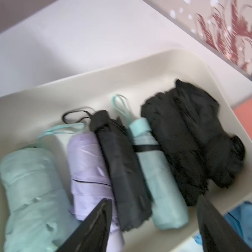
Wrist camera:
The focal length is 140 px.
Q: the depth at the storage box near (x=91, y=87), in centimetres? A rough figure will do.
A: About 26cm from the camera.
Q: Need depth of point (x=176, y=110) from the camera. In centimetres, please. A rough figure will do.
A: It's roughly 23cm from the lens.
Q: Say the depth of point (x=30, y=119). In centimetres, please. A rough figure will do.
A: About 28cm.
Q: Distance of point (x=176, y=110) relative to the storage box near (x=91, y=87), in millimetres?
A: Looks like 151mm.
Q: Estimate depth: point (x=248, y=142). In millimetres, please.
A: I'd estimate 195mm.
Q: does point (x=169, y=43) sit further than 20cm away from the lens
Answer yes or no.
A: yes
